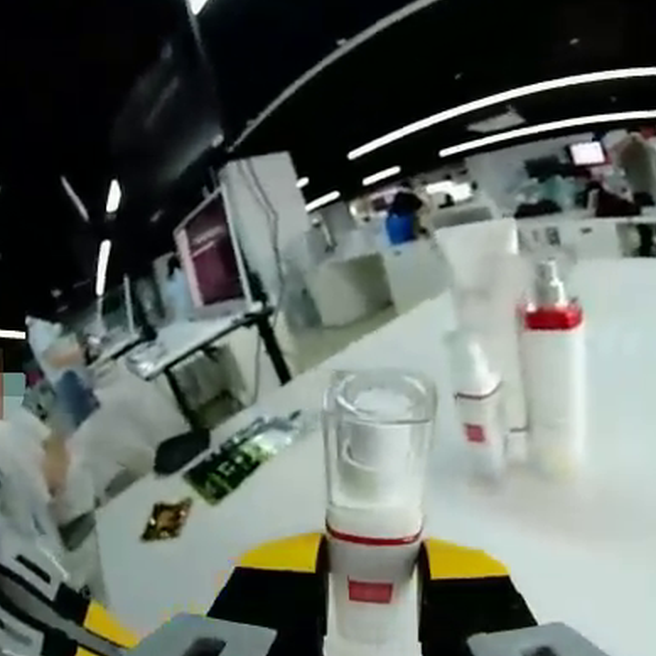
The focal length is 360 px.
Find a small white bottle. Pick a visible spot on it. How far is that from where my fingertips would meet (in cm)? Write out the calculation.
Where the fingertips would meet: pixel (401, 521), depth ≈ 12.8 cm
Small white bottle: pixel (478, 383), depth ≈ 22.2 cm
Forward = object depth − fingertip depth = 22.2 − 12.8 = 9.4 cm
Right of the fingertips ≈ 5.7 cm
Down from the fingertips ≈ -5.0 cm
Straight-line distance = √(forward² + right² + down²) = √(9.4² + 5.7² + (-5.0)²) = 12.1 cm
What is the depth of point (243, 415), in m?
0.520
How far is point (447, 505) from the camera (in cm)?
25.3
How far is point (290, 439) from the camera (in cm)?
41.5
